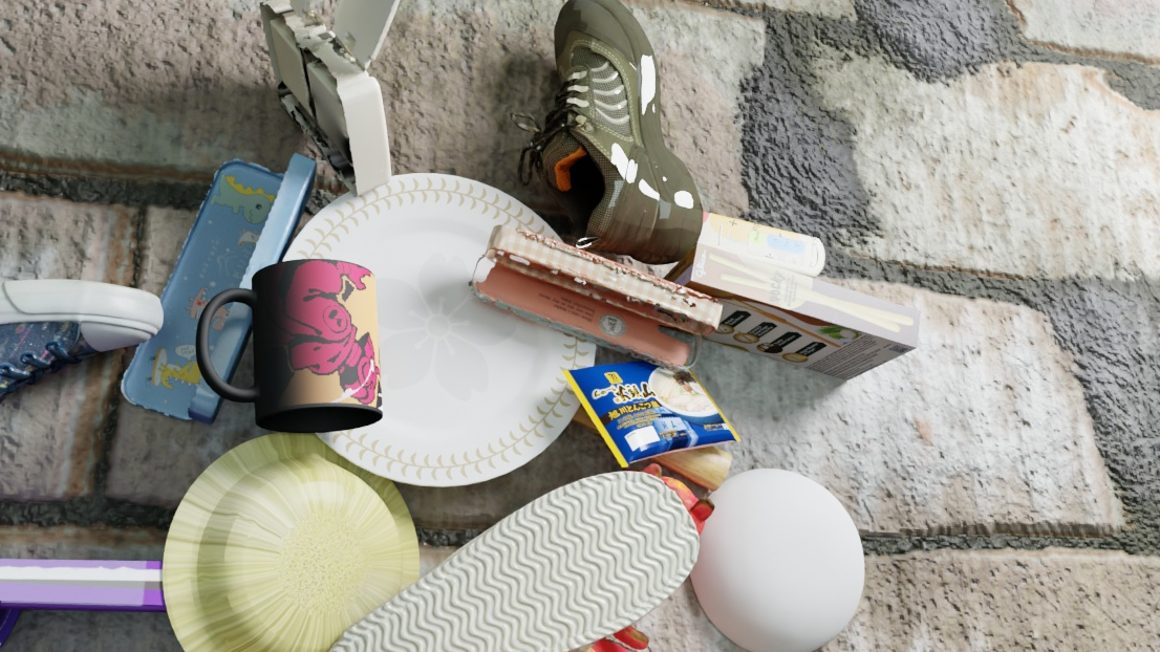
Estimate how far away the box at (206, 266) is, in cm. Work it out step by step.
Edge pixels: (297, 153), (183, 420)
Actual span ~ 21.0 cm
Apparent span = sqrt((297 - 183)**2 + (420 - 153)**2) = 290 px
Focal length ~ 960 px
Depth = focal length * actual span / apparent span = 960 * 21.0 / 290 = 69.5 cm
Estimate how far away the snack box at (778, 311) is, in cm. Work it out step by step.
Edge pixels: (667, 275), (914, 349)
Actual span ~ 20.7 cm
Apparent span = sqrt((914 - 667)**2 + (349 - 275)**2) = 258 px
Depth = focal length * actual span / apparent span = 960 * 20.7 / 258 = 77.0 cm
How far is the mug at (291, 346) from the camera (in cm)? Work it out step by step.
Edge pixels: (196, 347), (379, 347)
Actual span ~ 12.0 cm
Apparent span = 379 - 196 = 183 px
Depth = focal length * actual span / apparent span = 960 * 12.0 / 183 = 63.0 cm
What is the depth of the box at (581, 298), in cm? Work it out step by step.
Edge pixels: (483, 254), (707, 335)
Actual span ~ 17.7 cm
Apparent span = sqrt((707 - 483)**2 + (335 - 254)**2) = 238 px
Depth = focal length * actual span / apparent span = 960 * 17.7 / 238 = 71.4 cm
